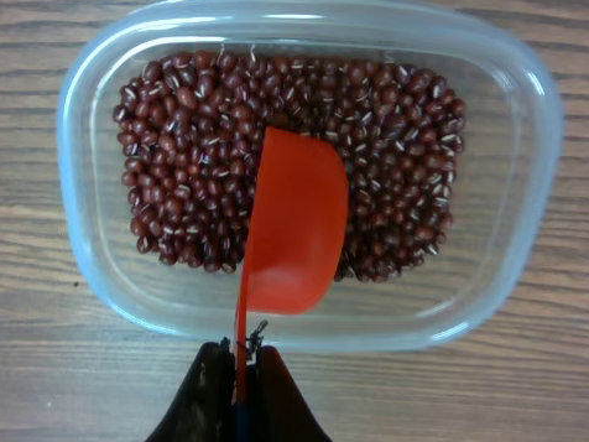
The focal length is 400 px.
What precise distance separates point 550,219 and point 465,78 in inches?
3.51

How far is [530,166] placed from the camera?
210 mm

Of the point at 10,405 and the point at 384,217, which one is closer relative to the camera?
the point at 384,217

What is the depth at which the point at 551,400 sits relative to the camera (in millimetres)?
269

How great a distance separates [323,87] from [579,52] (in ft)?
0.403

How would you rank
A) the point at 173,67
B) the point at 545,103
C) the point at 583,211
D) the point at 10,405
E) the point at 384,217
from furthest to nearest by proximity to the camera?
the point at 10,405, the point at 583,211, the point at 545,103, the point at 384,217, the point at 173,67

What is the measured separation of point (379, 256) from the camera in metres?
0.177

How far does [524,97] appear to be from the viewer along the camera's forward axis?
196 millimetres

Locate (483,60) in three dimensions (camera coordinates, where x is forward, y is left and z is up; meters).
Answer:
(0.189, -0.084, 0.072)

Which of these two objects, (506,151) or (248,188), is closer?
(248,188)

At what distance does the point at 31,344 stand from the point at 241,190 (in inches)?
7.13

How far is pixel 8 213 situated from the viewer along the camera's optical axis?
0.200 meters

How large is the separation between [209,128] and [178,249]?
0.179ft

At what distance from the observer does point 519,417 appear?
27.3 cm

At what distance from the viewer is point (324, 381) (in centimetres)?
25.5

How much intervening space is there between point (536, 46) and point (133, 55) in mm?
179

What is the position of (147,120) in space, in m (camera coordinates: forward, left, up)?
(0.151, 0.057, 0.039)

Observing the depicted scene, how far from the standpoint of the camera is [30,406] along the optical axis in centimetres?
25.0

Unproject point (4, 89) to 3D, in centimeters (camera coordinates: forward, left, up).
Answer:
(17.7, 13.9, 6.3)

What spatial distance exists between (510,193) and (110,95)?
202 mm

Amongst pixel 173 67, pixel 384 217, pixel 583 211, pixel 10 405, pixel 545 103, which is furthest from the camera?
pixel 10 405

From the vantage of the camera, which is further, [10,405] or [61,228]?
[10,405]

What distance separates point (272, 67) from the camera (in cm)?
15.1
